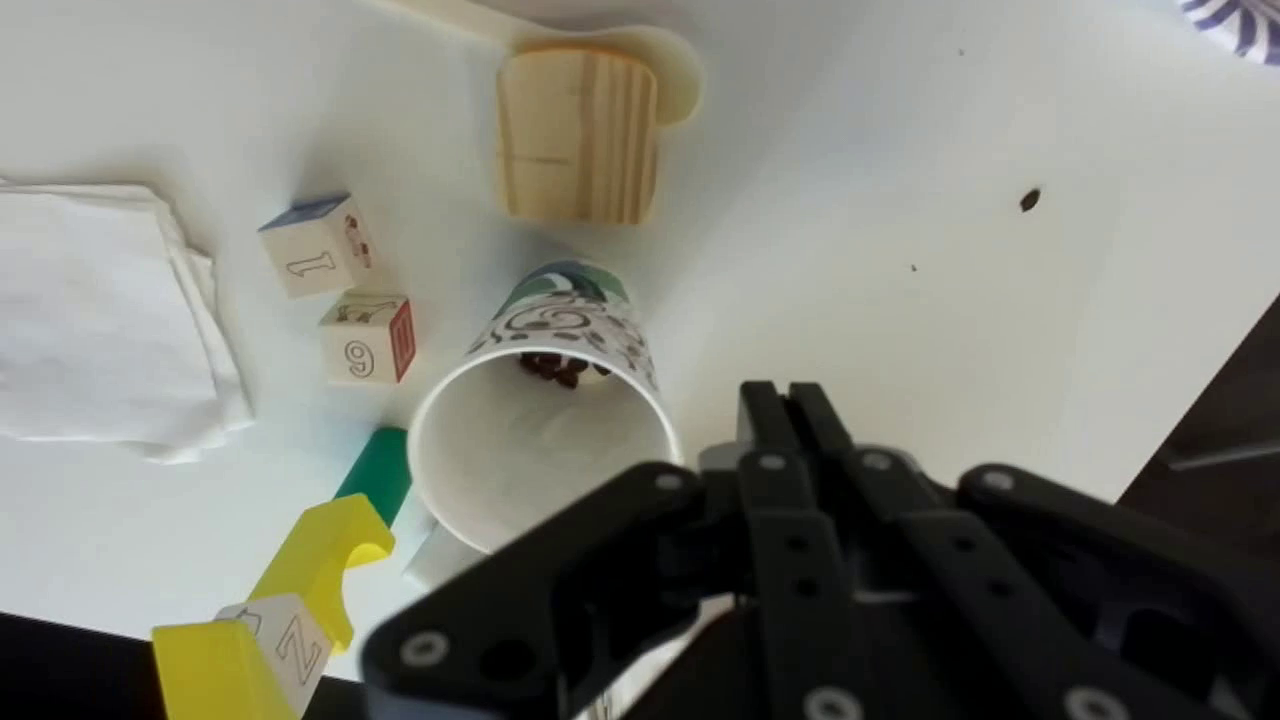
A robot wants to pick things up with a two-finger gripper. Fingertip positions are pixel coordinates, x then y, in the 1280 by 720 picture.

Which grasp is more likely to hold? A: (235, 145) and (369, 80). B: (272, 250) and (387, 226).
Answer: B

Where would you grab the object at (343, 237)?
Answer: [[270, 278], [386, 191]]

